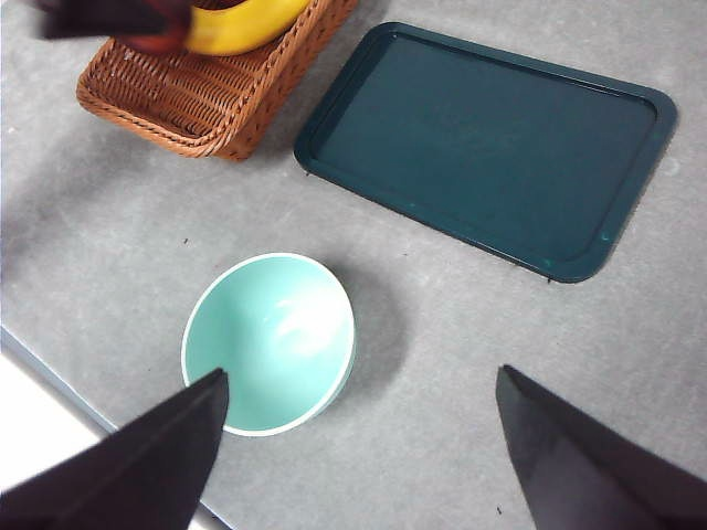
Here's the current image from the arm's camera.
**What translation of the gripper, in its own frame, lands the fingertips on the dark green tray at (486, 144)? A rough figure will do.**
10 centimetres to the right, then 2 centimetres up, then 29 centimetres forward

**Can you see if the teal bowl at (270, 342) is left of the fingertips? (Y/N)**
Y

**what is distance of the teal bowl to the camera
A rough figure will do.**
38 centimetres

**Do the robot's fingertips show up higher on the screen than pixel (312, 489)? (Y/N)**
Y

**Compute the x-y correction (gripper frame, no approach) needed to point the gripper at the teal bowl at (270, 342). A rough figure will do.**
7 centimetres to the left, then 12 centimetres down

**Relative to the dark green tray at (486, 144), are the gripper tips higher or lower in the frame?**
lower

